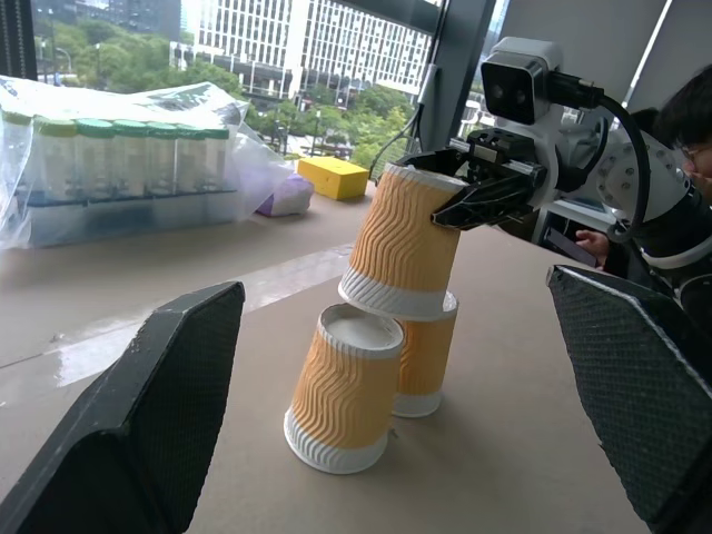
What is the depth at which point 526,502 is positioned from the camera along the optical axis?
27.2 centimetres

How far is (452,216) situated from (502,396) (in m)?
0.187

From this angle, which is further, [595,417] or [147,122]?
[147,122]

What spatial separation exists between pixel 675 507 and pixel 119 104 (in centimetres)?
55.0

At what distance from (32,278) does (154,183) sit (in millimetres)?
152

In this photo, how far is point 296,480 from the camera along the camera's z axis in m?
0.247

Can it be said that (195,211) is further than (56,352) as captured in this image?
Yes

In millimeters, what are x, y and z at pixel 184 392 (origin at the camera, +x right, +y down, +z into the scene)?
(-27, 20, 70)

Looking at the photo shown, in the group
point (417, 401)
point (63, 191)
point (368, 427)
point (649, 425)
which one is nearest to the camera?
point (649, 425)

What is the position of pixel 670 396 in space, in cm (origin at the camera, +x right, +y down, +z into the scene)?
(4.4, 1.8, 6.2)

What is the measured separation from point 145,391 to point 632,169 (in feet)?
1.201

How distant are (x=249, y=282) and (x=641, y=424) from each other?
410 millimetres

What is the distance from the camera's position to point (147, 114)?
473 mm

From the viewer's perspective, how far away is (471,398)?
356 mm

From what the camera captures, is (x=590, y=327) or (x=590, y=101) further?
(x=590, y=101)

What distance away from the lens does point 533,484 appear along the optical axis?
28.6 centimetres

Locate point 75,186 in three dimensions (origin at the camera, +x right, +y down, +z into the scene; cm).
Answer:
(-25.8, -7.6, 40.0)

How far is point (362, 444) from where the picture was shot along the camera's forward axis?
26.5cm

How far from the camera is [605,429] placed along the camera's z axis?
0.252 ft

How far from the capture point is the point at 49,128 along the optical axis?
383mm

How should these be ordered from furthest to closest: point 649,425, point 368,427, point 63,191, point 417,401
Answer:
point 63,191
point 417,401
point 368,427
point 649,425

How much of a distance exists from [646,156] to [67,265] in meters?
0.474

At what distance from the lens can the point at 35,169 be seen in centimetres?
38.4
